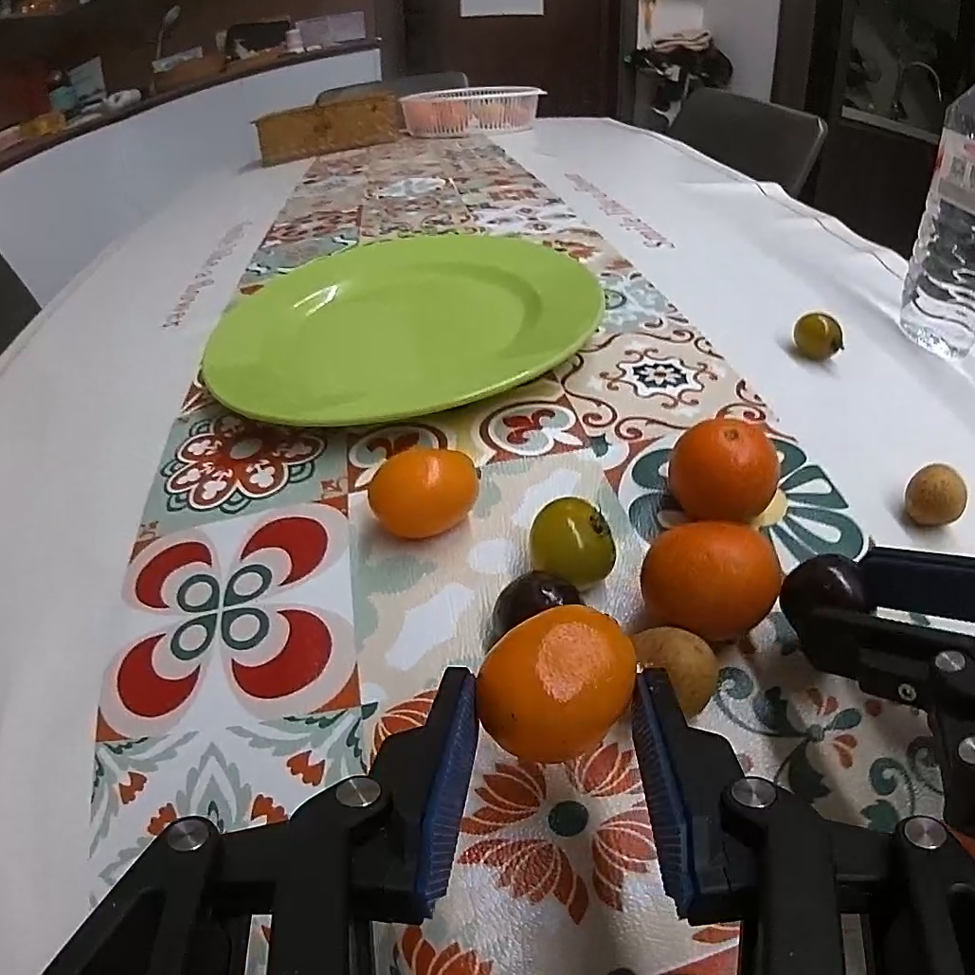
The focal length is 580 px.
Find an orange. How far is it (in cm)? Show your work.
Position in the image: (557, 684)
Edge pixels: (500, 744), (614, 619)
Size in pixels = sqrt((614 - 500)^2 + (744 - 619)^2) = 169 px
Real size ≈ 3.4 cm
Distance = focal length * real size / size in pixels = 580 * 3.4 / 169 = 11.7 cm
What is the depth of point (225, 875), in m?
0.060
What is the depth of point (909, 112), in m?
1.835
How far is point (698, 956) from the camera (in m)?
0.110
